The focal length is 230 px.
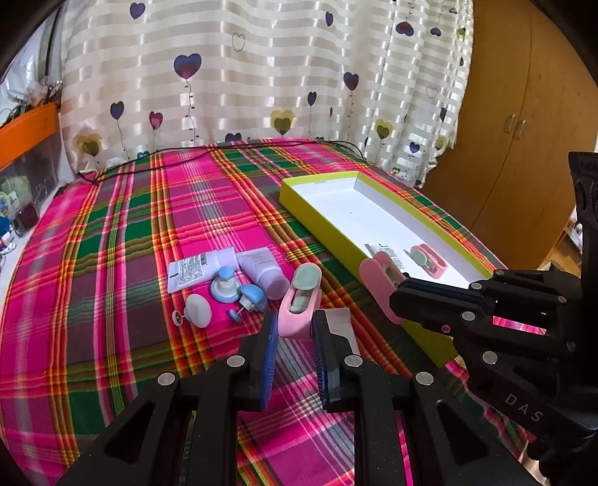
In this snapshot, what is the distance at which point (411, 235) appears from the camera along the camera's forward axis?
30.3 cm

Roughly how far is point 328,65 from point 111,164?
2.113ft

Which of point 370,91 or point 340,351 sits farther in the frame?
point 370,91

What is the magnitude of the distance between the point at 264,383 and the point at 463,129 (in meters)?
1.181

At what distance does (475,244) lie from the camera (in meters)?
0.327

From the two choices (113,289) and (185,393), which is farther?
(113,289)

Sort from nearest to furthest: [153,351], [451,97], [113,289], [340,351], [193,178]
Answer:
[340,351] → [153,351] → [113,289] → [193,178] → [451,97]

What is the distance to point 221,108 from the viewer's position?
452mm

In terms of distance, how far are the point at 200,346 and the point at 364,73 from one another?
78.7 centimetres

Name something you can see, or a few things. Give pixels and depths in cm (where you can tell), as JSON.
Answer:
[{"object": "plaid cloth", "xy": [150, 232], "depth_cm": 23.3}, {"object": "box", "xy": [329, 228], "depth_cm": 23.6}, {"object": "pink clip", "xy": [301, 299], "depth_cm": 13.2}, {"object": "flat silvery sachet", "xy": [340, 327]}]

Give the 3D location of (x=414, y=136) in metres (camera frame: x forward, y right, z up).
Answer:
(0.763, 0.478, 0.494)

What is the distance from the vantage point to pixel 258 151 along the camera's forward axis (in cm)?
47.0

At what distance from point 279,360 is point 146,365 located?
0.103m

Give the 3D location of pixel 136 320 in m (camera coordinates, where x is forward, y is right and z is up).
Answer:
(0.155, -0.136, -0.054)

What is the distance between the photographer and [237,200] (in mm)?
305

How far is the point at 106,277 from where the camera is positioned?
0.585 ft

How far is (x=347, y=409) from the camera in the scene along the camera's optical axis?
2.68 inches

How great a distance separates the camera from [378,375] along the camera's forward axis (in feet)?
0.231
